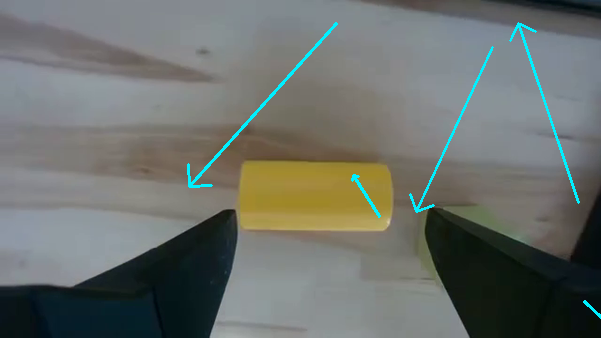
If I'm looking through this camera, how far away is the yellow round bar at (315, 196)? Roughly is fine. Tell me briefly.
I'd say 0.12 m.
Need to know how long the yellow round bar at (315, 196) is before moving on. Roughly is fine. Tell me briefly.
It's 0.06 m long.
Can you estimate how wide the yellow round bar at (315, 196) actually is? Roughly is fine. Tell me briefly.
Probably around 0.03 m.
